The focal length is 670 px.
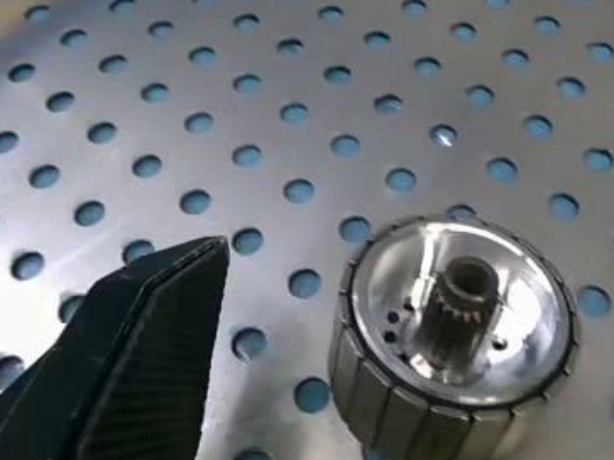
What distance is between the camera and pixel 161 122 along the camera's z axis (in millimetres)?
160

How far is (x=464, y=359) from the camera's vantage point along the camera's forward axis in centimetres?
9.5

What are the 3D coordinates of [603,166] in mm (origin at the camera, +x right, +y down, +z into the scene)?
(68, -14, 145)

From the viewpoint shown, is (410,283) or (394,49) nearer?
(410,283)

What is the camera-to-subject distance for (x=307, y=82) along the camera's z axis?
16.4 cm

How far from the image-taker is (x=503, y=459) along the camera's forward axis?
11.3 cm

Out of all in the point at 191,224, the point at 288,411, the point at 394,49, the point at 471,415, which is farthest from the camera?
the point at 394,49

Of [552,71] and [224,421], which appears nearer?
[224,421]

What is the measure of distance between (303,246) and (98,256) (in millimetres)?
42

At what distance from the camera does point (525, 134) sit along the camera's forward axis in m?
0.150

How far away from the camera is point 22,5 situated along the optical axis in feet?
0.611

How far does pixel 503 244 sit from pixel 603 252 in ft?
0.128

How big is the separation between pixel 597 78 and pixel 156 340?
13.0 centimetres

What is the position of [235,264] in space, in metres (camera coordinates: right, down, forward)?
(-0.014, 0.007, 0.138)

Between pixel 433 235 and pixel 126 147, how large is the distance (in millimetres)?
81

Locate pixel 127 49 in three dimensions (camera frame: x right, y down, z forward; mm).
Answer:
(-46, -46, 174)

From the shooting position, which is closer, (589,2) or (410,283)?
(410,283)

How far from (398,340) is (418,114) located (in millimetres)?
72

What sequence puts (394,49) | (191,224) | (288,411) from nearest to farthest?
1. (288,411)
2. (191,224)
3. (394,49)

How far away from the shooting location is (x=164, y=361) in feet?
0.261

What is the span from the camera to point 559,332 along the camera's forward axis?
9.8 cm

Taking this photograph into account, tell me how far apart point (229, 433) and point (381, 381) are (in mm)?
35

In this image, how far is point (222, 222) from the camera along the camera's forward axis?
14.4 cm
